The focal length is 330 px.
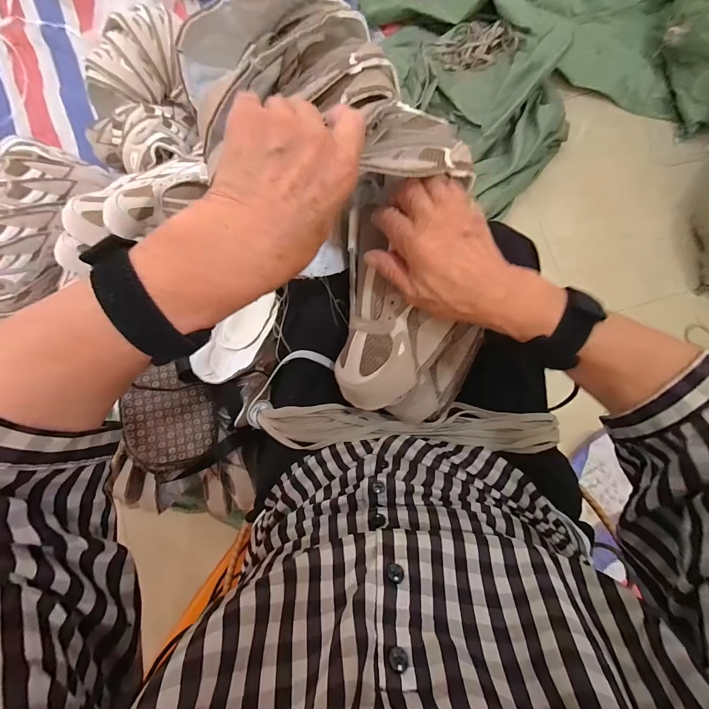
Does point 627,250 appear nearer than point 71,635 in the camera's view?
No

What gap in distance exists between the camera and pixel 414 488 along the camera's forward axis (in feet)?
1.002

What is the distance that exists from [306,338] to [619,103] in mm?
1203

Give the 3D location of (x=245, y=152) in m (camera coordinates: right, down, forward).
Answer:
(-0.055, -0.102, 0.166)

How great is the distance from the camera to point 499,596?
21.5 centimetres

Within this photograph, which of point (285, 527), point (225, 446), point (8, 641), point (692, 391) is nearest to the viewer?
point (8, 641)

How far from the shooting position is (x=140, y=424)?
23.43 inches

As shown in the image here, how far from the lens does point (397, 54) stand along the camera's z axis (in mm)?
1001

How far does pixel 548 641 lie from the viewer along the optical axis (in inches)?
6.99

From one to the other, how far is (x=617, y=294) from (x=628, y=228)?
194mm

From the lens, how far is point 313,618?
204 mm

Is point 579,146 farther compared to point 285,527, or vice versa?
point 579,146

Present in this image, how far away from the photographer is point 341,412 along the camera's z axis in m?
0.377

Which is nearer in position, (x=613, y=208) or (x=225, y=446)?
(x=225, y=446)

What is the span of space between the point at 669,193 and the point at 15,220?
1.532 meters

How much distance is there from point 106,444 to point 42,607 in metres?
0.084

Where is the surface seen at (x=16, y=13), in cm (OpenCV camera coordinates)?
(-115.3, -116.2, 112.0)

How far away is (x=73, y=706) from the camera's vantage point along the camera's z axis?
0.153 meters

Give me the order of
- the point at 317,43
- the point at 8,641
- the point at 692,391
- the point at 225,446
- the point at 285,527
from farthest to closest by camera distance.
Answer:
the point at 225,446 → the point at 317,43 → the point at 285,527 → the point at 692,391 → the point at 8,641

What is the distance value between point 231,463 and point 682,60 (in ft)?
4.939

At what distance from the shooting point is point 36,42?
107.9 cm

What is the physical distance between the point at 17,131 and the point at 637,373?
171.6cm

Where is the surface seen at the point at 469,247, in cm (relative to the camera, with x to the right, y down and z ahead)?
(9.0, -8.4, 25.7)
